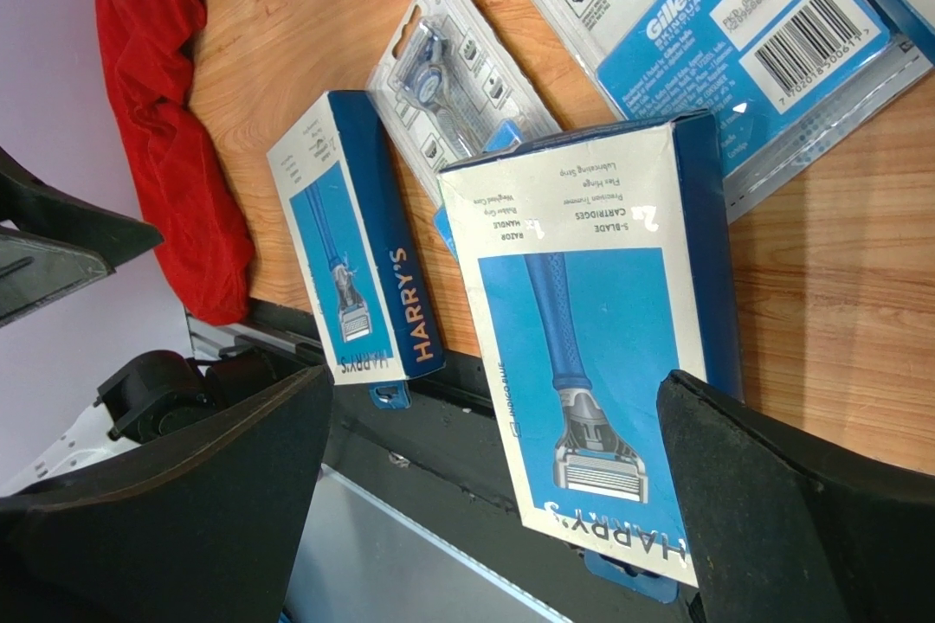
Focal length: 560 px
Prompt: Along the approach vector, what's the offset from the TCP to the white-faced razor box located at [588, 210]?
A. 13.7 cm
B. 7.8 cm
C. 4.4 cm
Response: B.

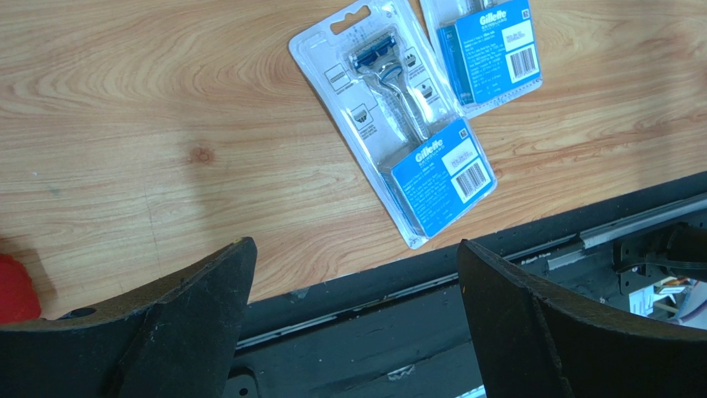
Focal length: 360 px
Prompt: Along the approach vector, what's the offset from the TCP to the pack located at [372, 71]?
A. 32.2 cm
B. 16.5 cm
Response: B.

